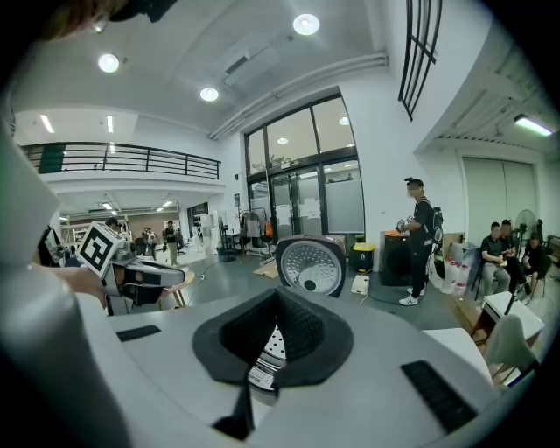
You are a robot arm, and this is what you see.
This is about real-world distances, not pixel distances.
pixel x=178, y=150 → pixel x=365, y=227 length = 5.54 metres.
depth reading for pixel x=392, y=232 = 1.76 metres.
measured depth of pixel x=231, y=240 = 4.31 metres.
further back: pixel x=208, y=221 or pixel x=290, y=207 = Pixel x=208, y=221.
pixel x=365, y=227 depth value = 2.56 metres.
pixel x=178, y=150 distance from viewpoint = 3.24 metres.
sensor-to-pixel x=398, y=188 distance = 2.05 metres.
